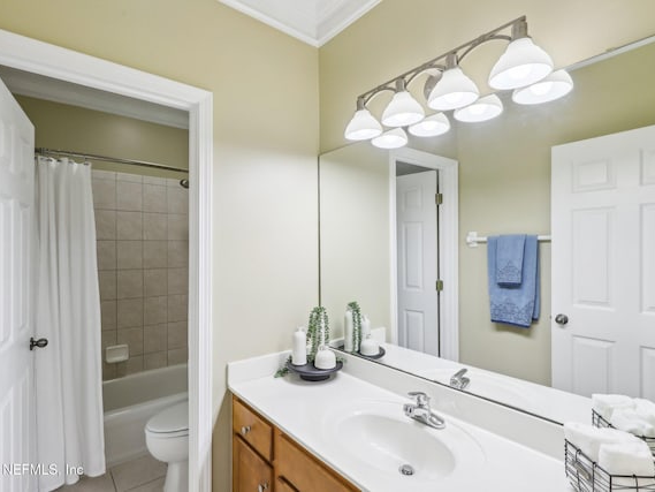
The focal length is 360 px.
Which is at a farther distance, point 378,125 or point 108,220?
point 108,220

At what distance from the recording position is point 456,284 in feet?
4.40

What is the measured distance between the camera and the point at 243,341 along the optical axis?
5.36ft

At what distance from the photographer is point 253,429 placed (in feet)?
4.58

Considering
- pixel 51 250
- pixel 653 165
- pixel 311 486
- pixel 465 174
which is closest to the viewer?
pixel 653 165

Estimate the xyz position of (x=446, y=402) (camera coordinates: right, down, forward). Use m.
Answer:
(0.42, 0.56, 1.28)

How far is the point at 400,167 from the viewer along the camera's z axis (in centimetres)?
156

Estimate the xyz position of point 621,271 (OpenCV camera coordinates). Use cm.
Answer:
(78, 7, 96)

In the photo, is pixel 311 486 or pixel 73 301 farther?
pixel 73 301

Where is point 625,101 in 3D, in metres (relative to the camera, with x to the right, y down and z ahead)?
(0.80, -0.38, 0.96)

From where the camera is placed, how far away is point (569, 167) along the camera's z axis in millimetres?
1048

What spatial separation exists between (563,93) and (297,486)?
1.46 m

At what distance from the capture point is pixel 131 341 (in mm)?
2843

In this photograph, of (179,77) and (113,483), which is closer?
(179,77)

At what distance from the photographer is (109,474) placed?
2.20m

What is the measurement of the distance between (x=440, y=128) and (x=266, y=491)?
4.97ft

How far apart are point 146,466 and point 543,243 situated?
2.60 metres

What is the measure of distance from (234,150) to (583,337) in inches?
57.7

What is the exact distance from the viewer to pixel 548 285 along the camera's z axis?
1.10 meters

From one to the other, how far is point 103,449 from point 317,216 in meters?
1.89

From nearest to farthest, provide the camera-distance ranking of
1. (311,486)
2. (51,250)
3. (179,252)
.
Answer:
(311,486)
(51,250)
(179,252)

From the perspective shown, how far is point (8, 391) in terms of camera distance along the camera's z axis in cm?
139

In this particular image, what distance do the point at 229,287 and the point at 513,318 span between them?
1131 mm
